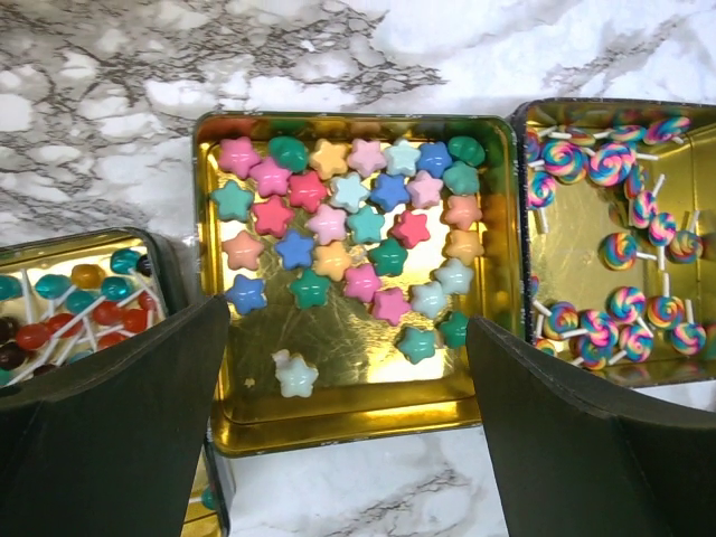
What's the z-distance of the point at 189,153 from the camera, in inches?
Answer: 10.1 in.
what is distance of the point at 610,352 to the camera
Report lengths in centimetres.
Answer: 29.9 cm.
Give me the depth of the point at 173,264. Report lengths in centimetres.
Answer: 24.7 cm.
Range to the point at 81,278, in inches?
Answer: 9.2 in.
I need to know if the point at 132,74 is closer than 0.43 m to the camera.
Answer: Yes.
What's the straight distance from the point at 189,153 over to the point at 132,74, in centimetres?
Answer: 5.5 cm.
